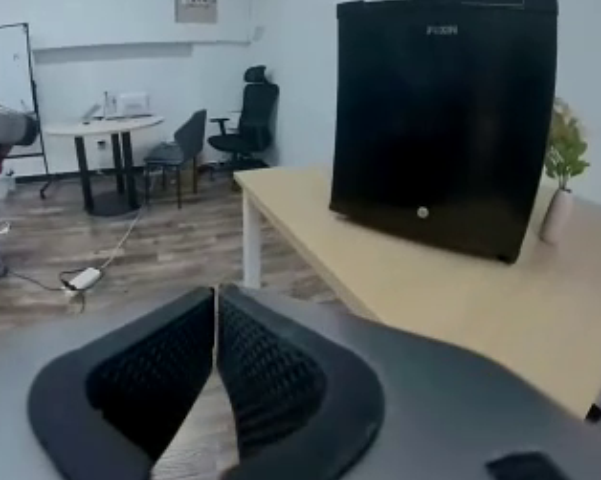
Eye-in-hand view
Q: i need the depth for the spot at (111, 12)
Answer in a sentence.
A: Judging by eye, the spot at (111, 12) is 1.8 metres from the camera.
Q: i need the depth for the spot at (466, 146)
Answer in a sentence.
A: Judging by eye, the spot at (466, 146) is 0.5 metres from the camera.
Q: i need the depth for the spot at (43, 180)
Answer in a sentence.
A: Judging by eye, the spot at (43, 180) is 2.3 metres from the camera.
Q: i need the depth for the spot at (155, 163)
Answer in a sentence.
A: Judging by eye, the spot at (155, 163) is 2.1 metres from the camera.
